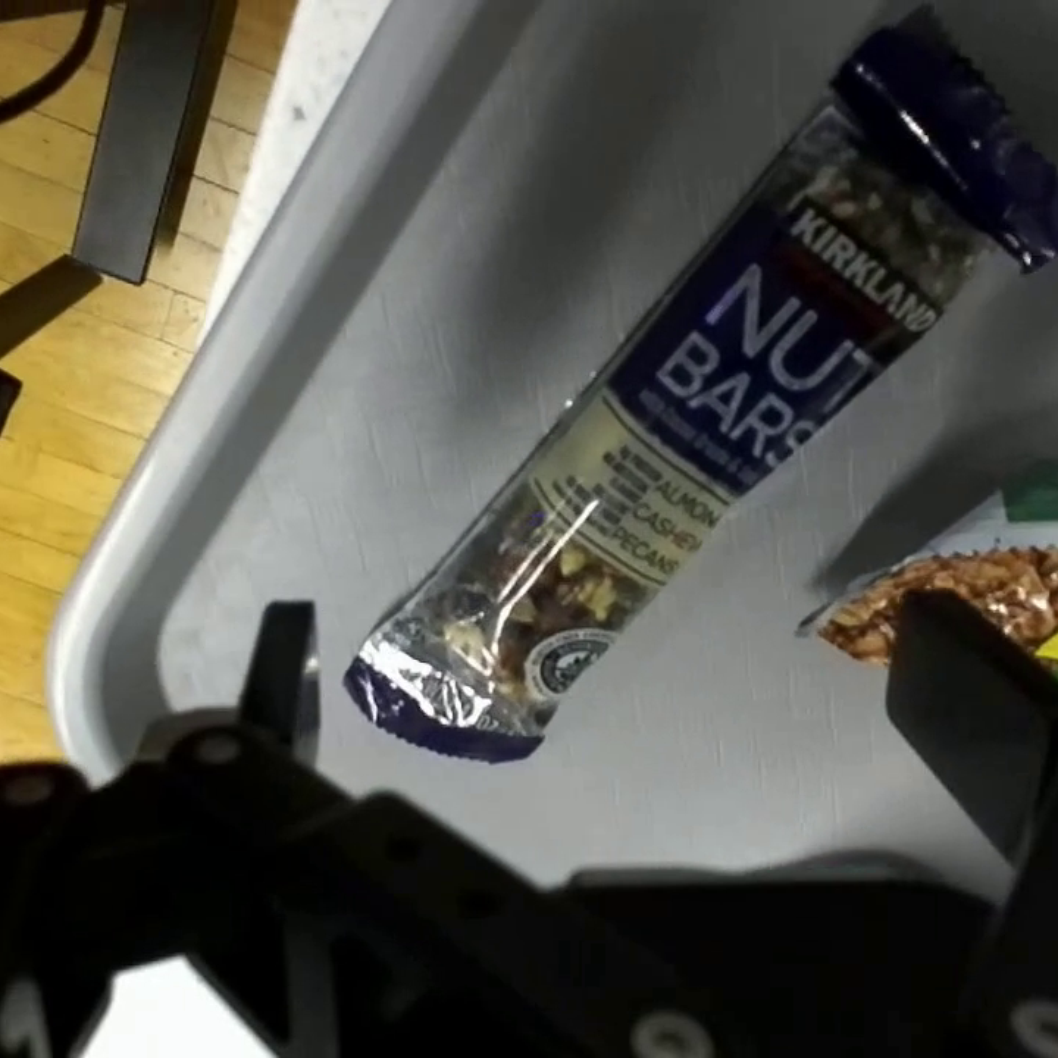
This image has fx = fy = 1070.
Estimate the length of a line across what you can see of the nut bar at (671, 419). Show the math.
True size ~ 16.1 cm
Opposite edges: (360, 707), (1004, 113)
Size in pixels = sqrt((1004 - 360)**2 + (707 - 113)**2) = 876 px
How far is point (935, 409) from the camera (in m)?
0.20
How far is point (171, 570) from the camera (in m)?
0.23
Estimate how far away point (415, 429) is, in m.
0.21
